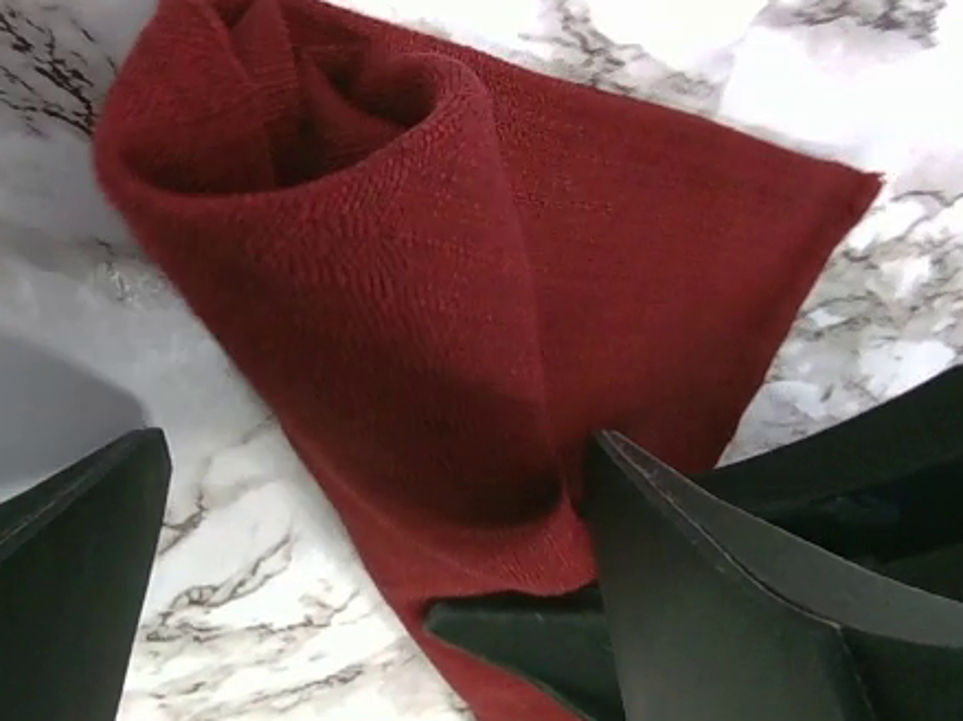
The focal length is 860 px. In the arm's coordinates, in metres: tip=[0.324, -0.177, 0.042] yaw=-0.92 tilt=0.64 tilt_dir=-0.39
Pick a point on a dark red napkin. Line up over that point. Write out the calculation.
Dark red napkin: pixel (463, 261)
Going straight down, the gripper lands at: (372, 451)
Gap right in the image ≈ 0.010 m
Gap up in the image ≈ 0.038 m
Image right, in the arm's axes = (cos(yaw), sin(yaw)) = (cos(-0.92), sin(-0.92)) = (0.606, -0.796)
Image up, in the arm's axes = (-sin(yaw), cos(yaw)) = (0.796, 0.606)
Move = gap right · image right + gap up · image up = 0.010 · (0.606, -0.796) + 0.038 · (0.796, 0.606) = (0.036, 0.015) m
New position = tip + move = (0.324, -0.177) + (0.036, 0.015) = (0.360, -0.162) m
Length of the move = √(0.036² + 0.015²) = 0.039 m
Lined up to begin with (within 0.02 m)? 0.039 ≥ 0.02, so no
